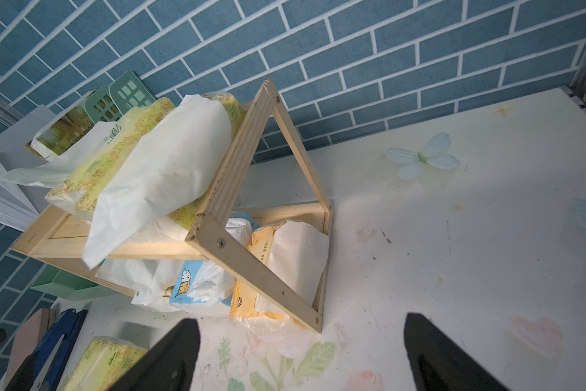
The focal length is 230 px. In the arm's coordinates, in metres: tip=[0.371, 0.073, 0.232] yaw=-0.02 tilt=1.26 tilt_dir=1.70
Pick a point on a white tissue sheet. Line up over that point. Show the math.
White tissue sheet: pixel (165, 174)
Going straight down, the gripper lands at: (380, 390)
Gap right in the picture ≈ -0.072 m
Gap up in the picture ≈ 0.076 m
Picture right, in the arm's axes = (cos(yaw), sin(yaw)) = (cos(-0.02), sin(-0.02)) = (1.000, -0.020)
Picture up, in the arm's axes = (-sin(yaw), cos(yaw)) = (0.020, 1.000)
Move = gap right × picture right + gap up × picture up = -0.072 × (1.000, -0.020) + 0.076 × (0.020, 1.000) = (-0.070, 0.077) m
Goal = tip + move = (0.371, 0.073) + (-0.070, 0.077) = (0.301, 0.150) m
Distance to move = √((-0.070)² + 0.077²) = 0.104 m
Lined up before the move (within 0.02 m)? 0.104 ≥ 0.02, so no
